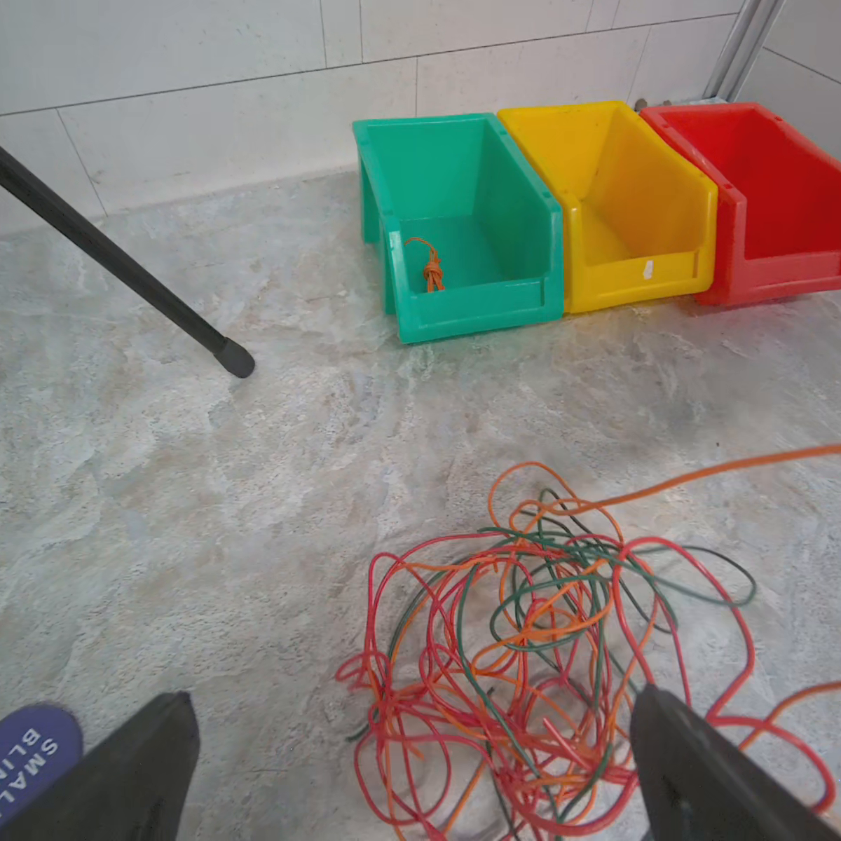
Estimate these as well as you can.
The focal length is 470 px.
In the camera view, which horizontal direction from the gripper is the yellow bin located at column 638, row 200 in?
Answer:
right
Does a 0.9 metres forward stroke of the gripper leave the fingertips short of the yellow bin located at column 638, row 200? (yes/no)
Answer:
No.
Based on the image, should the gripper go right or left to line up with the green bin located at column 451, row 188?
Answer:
right
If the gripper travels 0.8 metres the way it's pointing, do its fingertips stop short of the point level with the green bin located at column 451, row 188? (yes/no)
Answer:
No.
